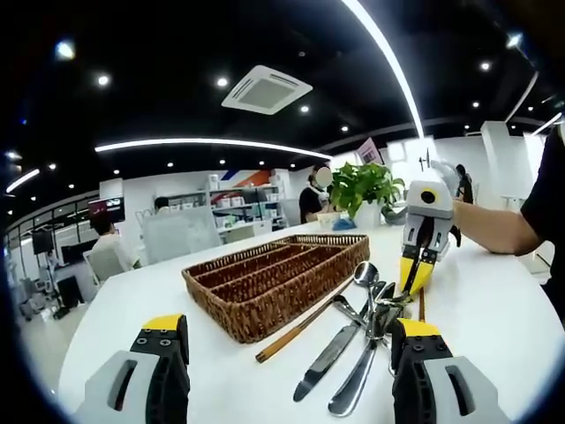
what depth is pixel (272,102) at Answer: about 205 cm
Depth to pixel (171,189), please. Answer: about 354 cm
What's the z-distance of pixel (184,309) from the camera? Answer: about 26 cm
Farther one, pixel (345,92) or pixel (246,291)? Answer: pixel (345,92)
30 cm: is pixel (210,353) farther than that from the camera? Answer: no
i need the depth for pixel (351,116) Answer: about 302 cm
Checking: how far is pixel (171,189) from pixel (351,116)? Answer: about 414 cm
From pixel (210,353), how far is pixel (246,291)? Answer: about 12 cm
